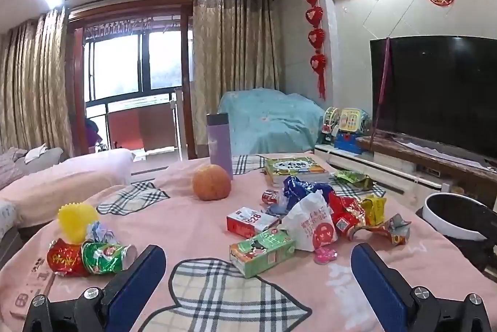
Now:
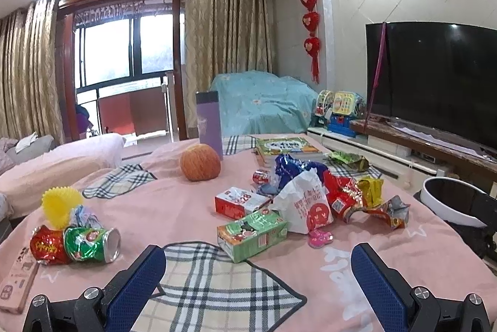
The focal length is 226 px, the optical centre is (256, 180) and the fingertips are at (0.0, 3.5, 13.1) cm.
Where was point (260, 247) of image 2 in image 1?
[269, 264]
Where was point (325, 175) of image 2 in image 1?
[330, 196]
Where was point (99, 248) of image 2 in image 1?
[118, 263]
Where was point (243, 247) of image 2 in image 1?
[254, 263]
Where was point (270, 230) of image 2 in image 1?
[278, 248]
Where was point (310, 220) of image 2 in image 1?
[316, 239]
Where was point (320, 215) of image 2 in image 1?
[325, 234]
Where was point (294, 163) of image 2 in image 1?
[301, 185]
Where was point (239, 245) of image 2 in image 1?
[250, 262]
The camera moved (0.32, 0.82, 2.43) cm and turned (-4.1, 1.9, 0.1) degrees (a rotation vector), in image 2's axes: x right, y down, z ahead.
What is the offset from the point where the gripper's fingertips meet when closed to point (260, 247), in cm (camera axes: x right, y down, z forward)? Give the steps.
Match in image 1: (269, 264)
Lens distortion: small
With the camera's turn undone = (269, 264) rotated by (4.1, -1.9, -0.1) degrees = (261, 246)
Parallax in x = 261 - 260 = 1 px, too small to triangulate
Depth: about 28.5 cm
Right of the camera: about 0.5 cm
Down from the camera: about 8.6 cm
Offset = (right, down, depth) - fingertips = (0.5, 8.6, 28.5) - (0.0, 3.5, 13.1) = (0.5, 5.1, 15.4) cm
Is that point where the fingertips would close? no
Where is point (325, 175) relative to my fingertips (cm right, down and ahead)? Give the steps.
Match in image 1: (330, 196)
Lens distortion: small
With the camera's turn undone = (330, 196) rotated by (4.1, -1.9, -0.1) degrees = (322, 180)
Parallax in y = 180 - 175 = 5 px, too small to triangulate
Depth: about 34.6 cm
Right of the camera: about 10.8 cm
Down from the camera: about -0.8 cm
Offset = (right, down, depth) - fingertips = (10.8, -0.8, 34.6) - (0.0, 3.5, 13.1) = (10.8, -4.3, 21.5) cm
Is that point where the fingertips would close? no
